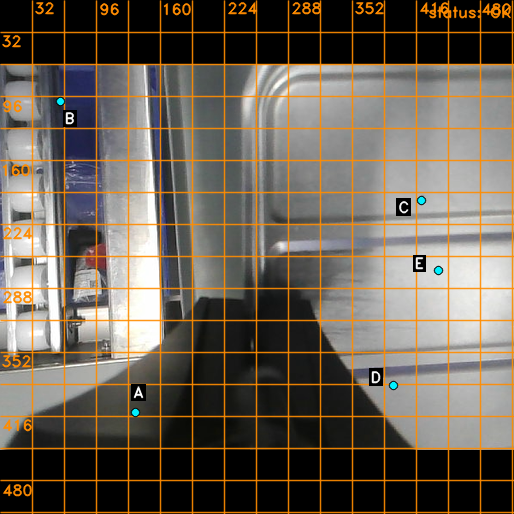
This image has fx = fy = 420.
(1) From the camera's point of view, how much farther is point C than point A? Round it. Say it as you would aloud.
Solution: six centimetres
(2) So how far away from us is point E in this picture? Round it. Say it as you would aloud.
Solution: thirteen centimetres
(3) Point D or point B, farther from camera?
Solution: point B
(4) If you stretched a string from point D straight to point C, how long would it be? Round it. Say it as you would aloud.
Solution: six centimetres
